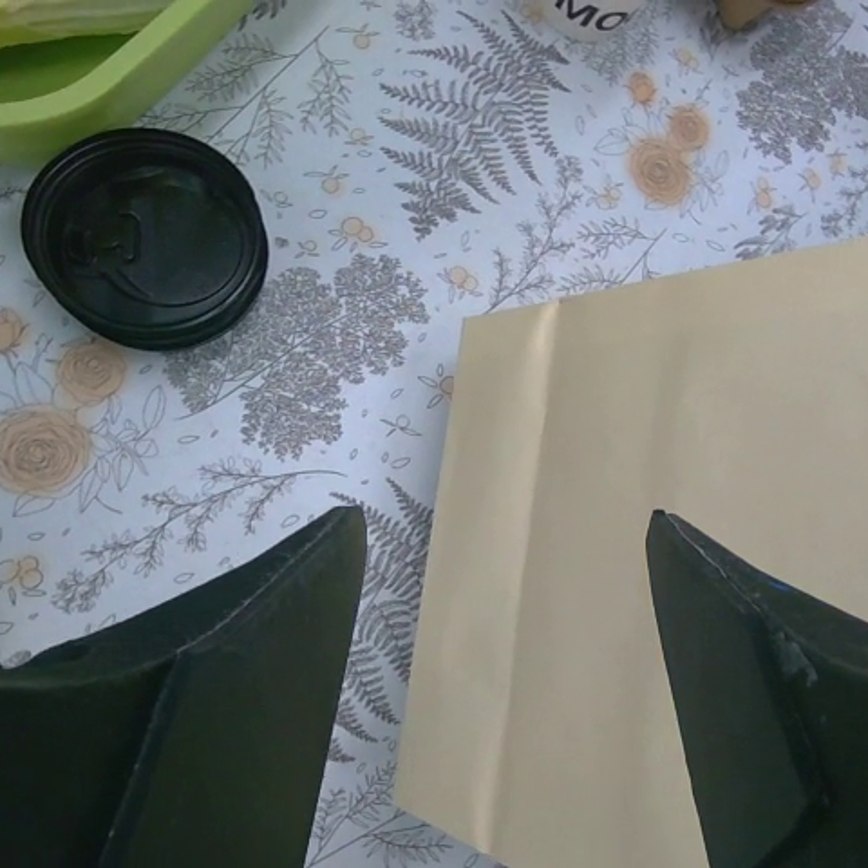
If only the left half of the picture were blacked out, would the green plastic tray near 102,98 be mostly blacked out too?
yes
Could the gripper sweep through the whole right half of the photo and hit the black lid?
no
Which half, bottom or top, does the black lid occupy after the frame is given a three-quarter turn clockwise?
bottom
